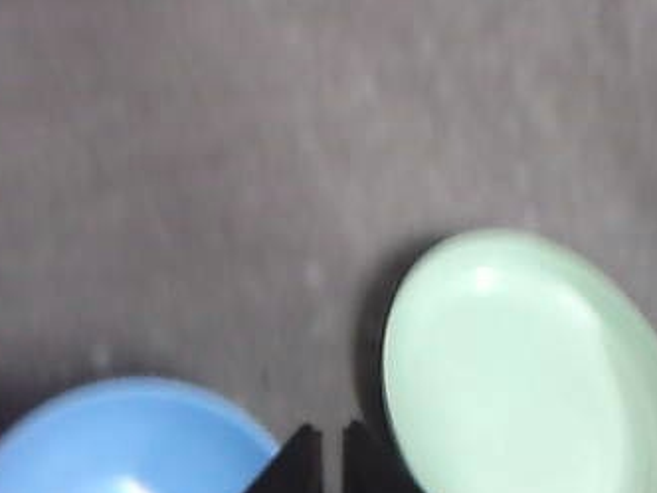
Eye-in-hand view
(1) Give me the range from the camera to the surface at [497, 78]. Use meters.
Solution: 0.633 m
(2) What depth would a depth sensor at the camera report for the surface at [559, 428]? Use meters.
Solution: 0.504 m
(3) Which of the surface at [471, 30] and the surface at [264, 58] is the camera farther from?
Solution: the surface at [471, 30]
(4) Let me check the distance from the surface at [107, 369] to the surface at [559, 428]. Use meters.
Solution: 0.251 m
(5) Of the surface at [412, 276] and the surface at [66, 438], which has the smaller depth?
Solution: the surface at [66, 438]
